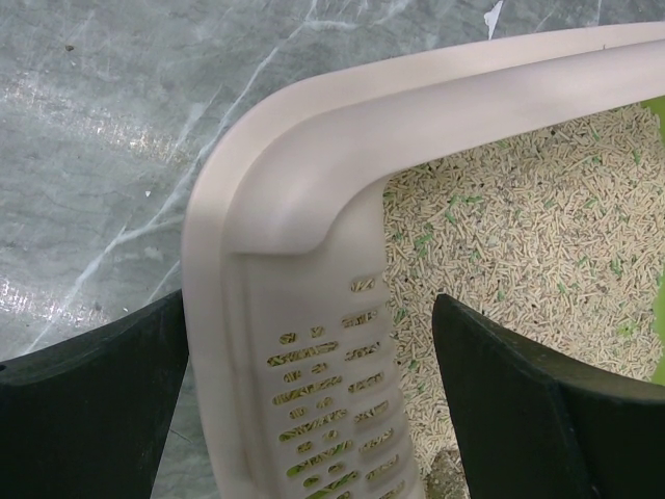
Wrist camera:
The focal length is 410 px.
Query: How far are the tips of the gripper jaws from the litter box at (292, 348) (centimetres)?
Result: 2.1 cm.
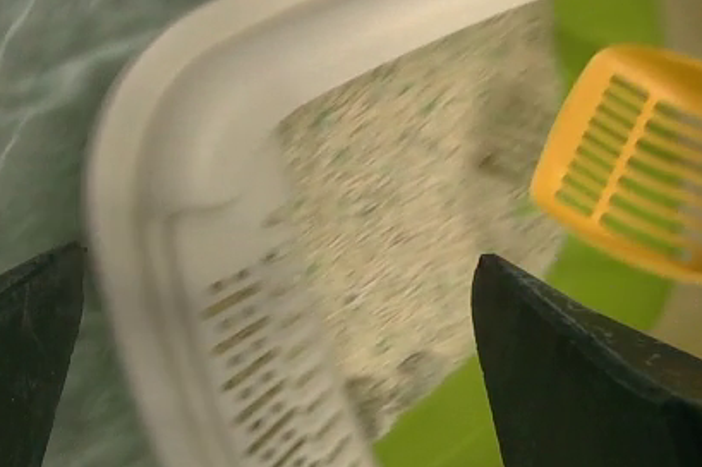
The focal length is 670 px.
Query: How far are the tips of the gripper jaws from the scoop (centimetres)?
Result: 26.8 cm.
